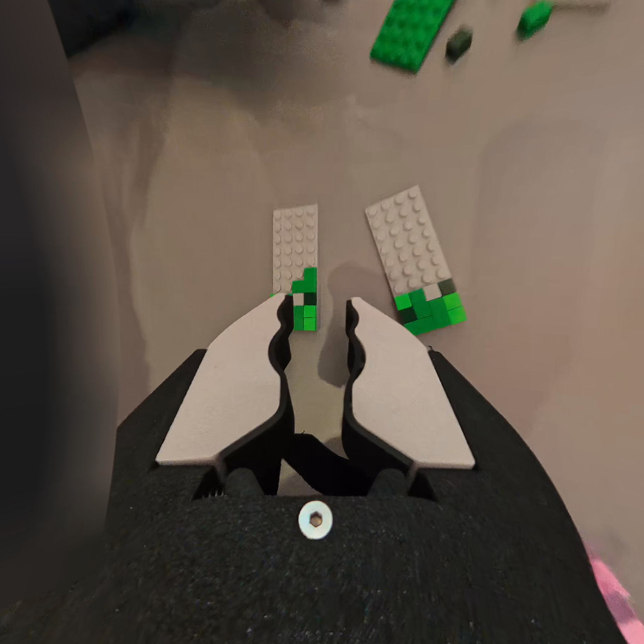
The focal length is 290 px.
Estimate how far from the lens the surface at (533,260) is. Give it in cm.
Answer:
14.8
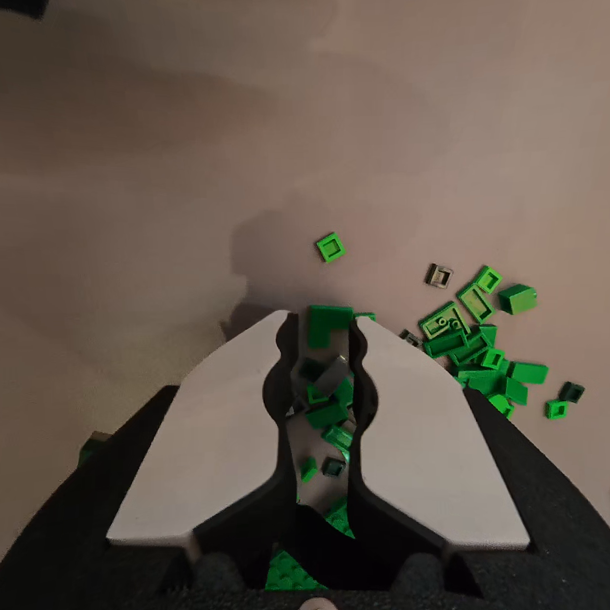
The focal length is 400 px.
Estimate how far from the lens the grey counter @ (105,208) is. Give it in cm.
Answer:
13.7
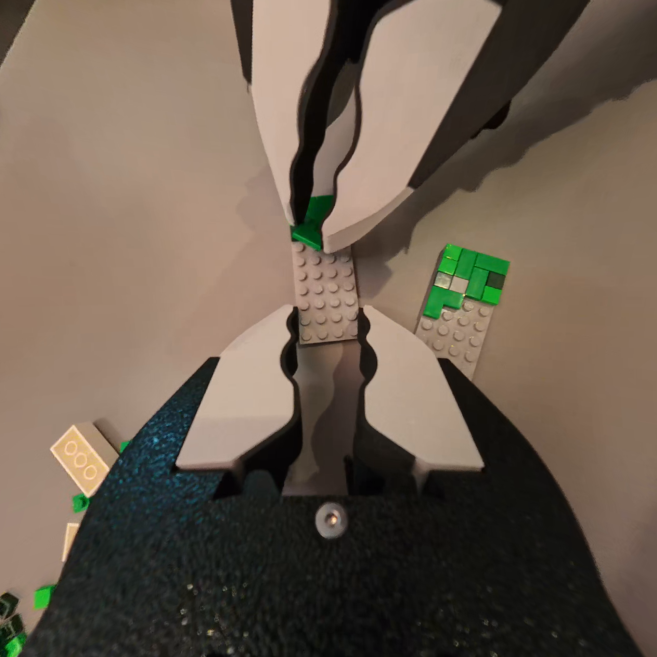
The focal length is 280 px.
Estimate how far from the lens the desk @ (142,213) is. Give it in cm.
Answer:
16.7
